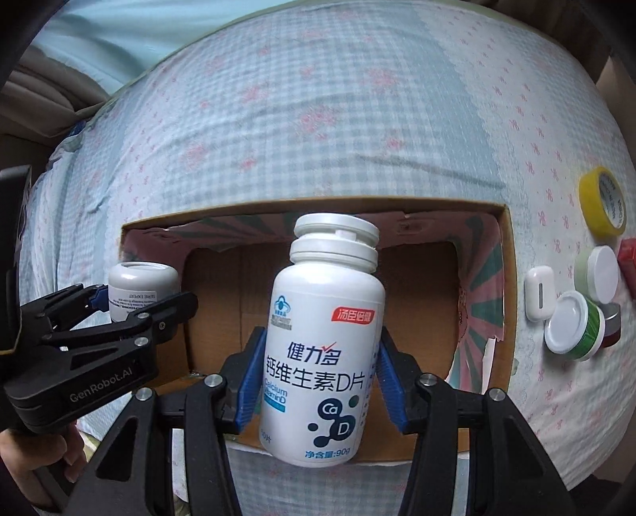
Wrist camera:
Before I do anything, I need to know how wide the tall white vitamin bottle at pixel (328, 300) is.
about 1.7in
